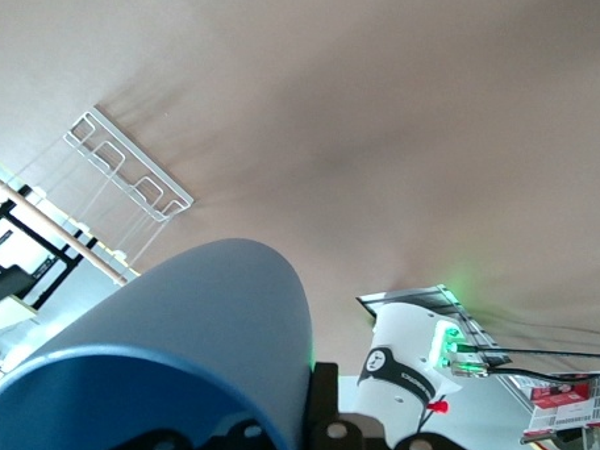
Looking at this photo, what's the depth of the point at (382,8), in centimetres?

The depth is 49.6 centimetres.

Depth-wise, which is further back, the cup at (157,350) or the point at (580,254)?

the point at (580,254)

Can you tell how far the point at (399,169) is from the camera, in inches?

Looks like 25.6 inches.

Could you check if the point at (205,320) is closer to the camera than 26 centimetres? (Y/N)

Y

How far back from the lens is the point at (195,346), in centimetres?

About 11.3 centimetres.

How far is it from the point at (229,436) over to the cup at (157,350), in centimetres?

Straight line: 2.9 centimetres.

